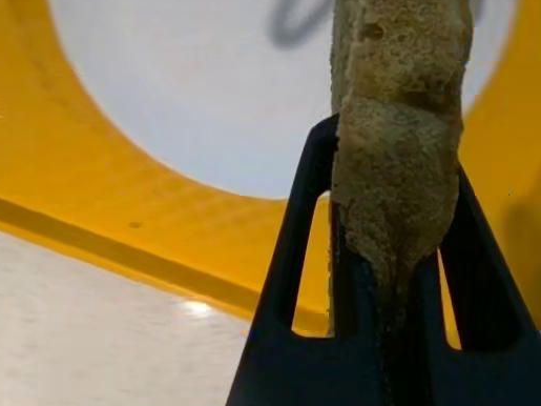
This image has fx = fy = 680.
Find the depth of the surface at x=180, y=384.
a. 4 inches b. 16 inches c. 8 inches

b

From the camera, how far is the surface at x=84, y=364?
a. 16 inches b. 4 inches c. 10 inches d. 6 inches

a

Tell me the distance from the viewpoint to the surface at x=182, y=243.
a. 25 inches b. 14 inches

b

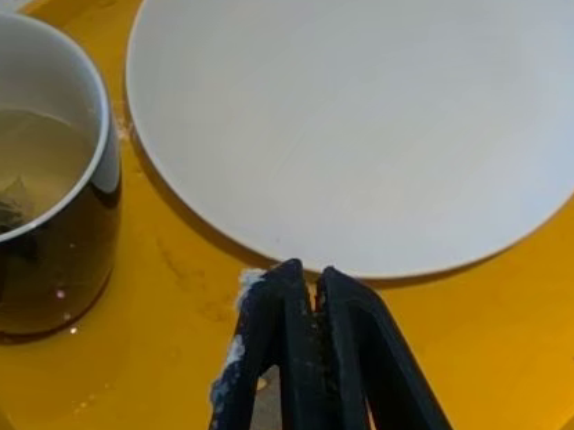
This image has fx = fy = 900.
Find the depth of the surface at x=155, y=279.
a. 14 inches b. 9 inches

a

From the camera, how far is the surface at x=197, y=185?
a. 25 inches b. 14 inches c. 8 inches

b

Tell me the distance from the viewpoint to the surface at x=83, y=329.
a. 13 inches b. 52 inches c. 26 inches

a

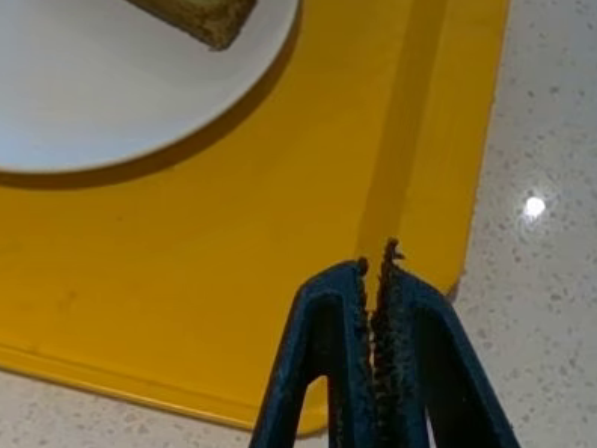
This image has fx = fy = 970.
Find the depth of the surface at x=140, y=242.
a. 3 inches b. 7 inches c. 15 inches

c

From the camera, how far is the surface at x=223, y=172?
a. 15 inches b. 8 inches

a

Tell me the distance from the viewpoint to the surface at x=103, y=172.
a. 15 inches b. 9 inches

a

